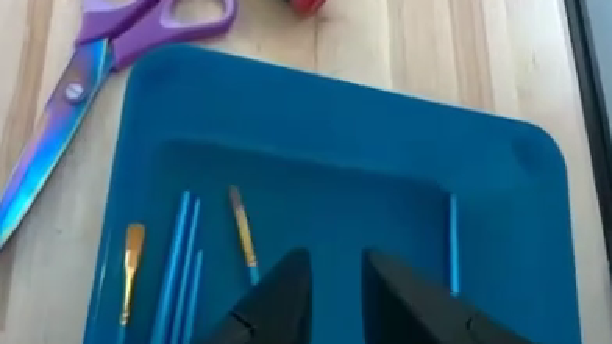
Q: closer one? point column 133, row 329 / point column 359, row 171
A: Point column 133, row 329.
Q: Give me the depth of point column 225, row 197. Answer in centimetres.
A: Approximately 23.4 centimetres.
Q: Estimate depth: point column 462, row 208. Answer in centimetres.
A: Approximately 27.0 centimetres.
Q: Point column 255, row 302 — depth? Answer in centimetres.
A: Approximately 7.7 centimetres.
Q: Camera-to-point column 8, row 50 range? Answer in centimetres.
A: Approximately 22.0 centimetres.
